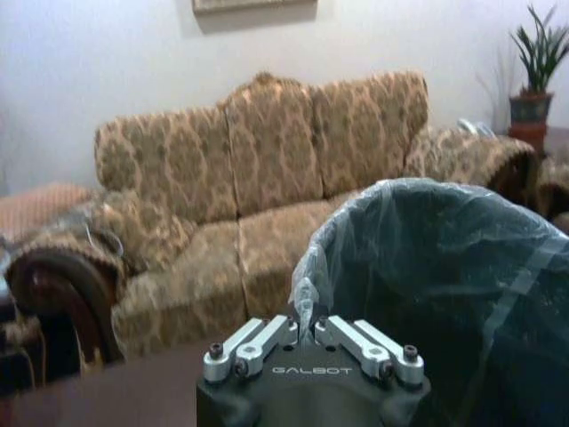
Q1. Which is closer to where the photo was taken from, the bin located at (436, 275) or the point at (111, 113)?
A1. The bin located at (436, 275)

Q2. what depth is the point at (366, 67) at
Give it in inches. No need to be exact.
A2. 82 in

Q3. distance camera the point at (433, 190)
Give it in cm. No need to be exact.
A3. 28 cm

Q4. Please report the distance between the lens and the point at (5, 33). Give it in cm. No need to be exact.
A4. 165 cm

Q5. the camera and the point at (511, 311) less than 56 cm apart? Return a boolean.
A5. True

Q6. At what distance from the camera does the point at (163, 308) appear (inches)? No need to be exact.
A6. 45 in

